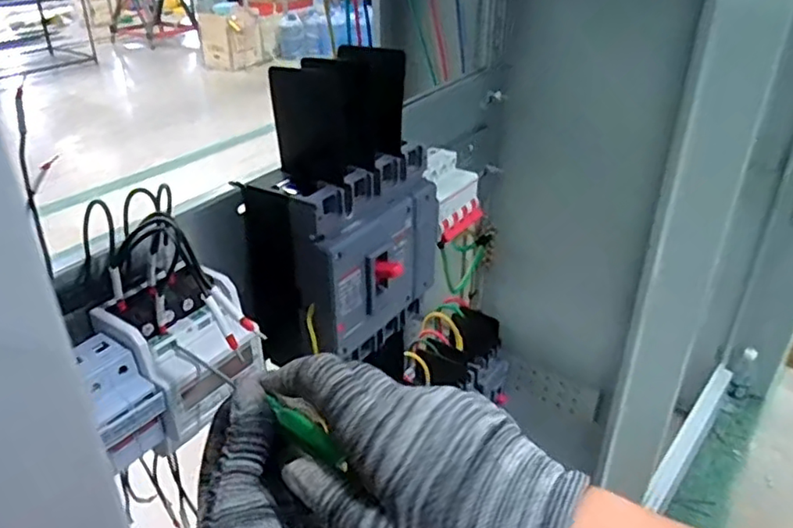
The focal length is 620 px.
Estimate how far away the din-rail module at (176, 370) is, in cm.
38.8
